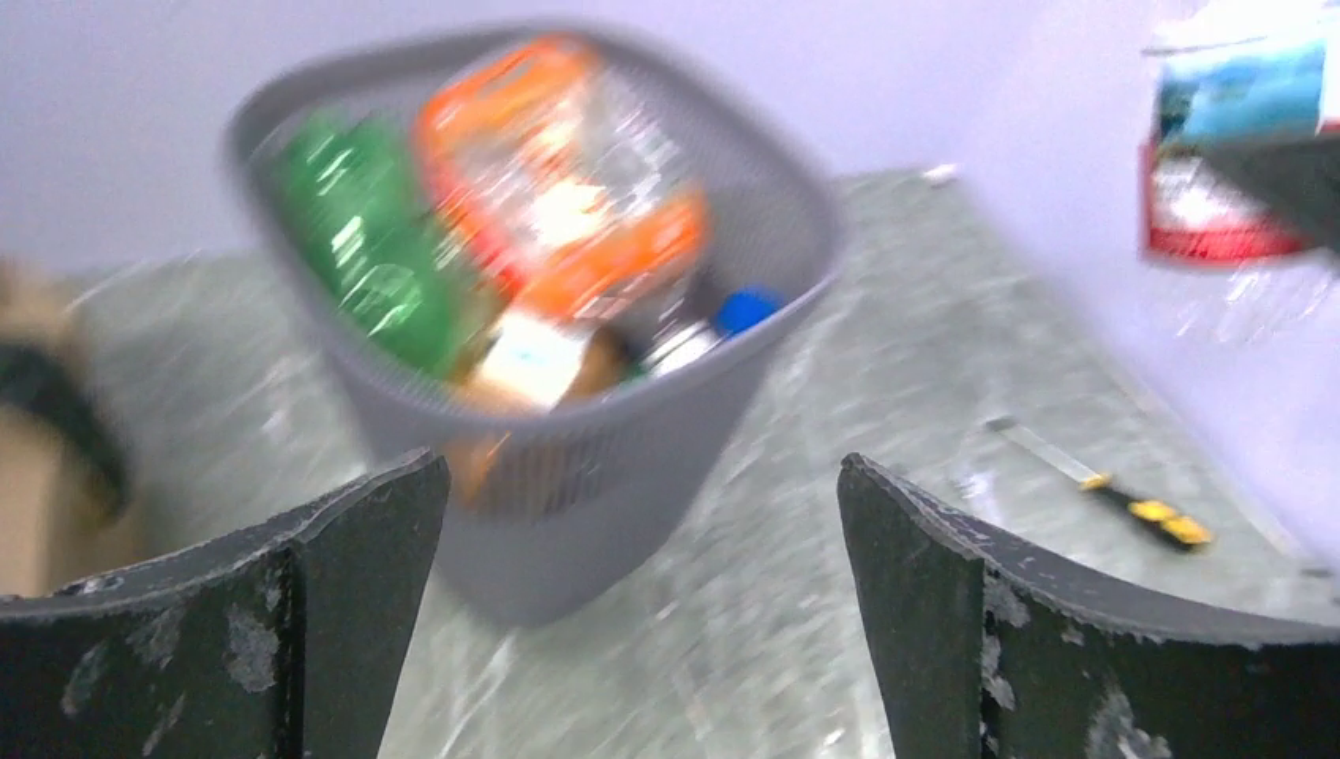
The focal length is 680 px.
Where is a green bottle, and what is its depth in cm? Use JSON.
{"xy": [375, 245], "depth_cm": 30.0}
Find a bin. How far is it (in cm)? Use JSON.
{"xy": [602, 465], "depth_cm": 28.0}
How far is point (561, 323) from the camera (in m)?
0.349
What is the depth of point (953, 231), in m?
0.860
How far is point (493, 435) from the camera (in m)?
0.230
